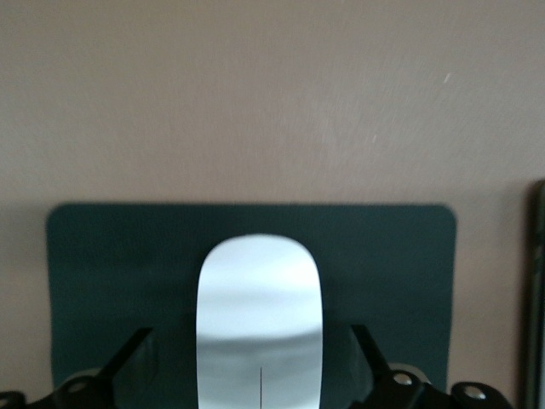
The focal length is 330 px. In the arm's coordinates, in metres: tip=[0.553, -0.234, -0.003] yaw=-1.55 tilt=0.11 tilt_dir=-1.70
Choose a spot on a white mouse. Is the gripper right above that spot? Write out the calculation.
White mouse: at (260, 316)
Spot straight below the gripper: (254, 333)
Error right in the picture ≈ 0.003 m
Error up in the picture ≈ 0.010 m
Picture right, in the arm's axes = (cos(yaw), sin(yaw)) = (cos(-1.55), sin(-1.55)) = (0.021, -1.000)
Picture up, in the arm's axes = (-sin(yaw), cos(yaw)) = (1.000, 0.021)
Move = error right × picture right + error up × picture up = 0.003 × (0.021, -1.000) + 0.010 × (1.000, 0.021) = (0.010, -0.003) m
Target = tip + move = (0.553, -0.234) + (0.010, -0.003) = (0.563, -0.237) m
Distance to move = √(0.010² + (-0.003)²) = 0.010 m
Lined up (within 0.02 m)? 0.010 < 0.02, so yes
